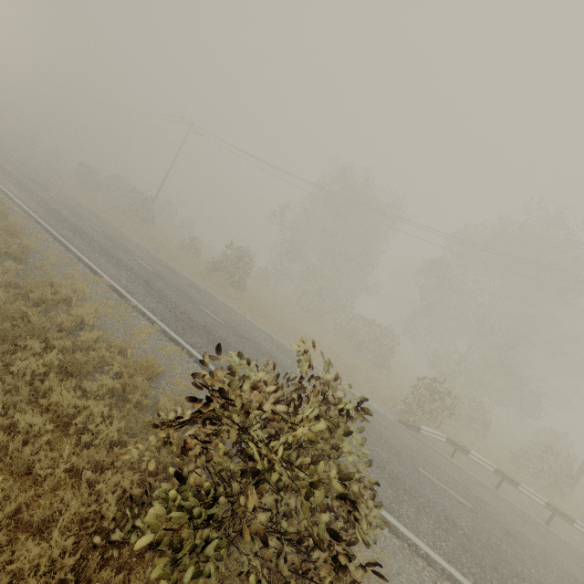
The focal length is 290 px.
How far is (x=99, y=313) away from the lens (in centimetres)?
961

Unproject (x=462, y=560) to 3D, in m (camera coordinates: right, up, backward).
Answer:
(4.09, -6.46, -7.02)

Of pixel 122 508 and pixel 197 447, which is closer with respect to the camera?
pixel 197 447

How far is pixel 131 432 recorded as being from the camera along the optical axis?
19.7ft

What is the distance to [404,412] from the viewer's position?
1466 centimetres

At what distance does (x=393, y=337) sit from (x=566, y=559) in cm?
1447

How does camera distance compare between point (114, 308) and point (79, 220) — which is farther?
point (79, 220)

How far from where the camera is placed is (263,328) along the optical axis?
17344 mm

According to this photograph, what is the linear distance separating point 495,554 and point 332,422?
8.23 meters

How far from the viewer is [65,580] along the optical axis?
11.5ft

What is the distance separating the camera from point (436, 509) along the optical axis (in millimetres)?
8414

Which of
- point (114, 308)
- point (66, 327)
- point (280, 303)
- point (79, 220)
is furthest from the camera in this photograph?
point (280, 303)

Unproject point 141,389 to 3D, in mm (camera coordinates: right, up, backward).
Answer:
(-3474, -2249, -6758)

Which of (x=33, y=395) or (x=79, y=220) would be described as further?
(x=79, y=220)

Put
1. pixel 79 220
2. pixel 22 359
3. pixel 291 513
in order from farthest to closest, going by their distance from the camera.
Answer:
pixel 79 220, pixel 22 359, pixel 291 513

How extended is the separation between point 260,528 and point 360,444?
185 cm

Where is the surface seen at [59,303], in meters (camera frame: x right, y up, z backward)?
(-7.13, -0.35, -8.97)

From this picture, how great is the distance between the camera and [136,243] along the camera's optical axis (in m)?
21.5

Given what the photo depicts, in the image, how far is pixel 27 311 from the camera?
7672 millimetres

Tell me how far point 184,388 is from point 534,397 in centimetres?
2596

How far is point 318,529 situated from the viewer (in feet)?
8.85

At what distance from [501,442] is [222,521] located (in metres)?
25.9

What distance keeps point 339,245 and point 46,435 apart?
2720 cm
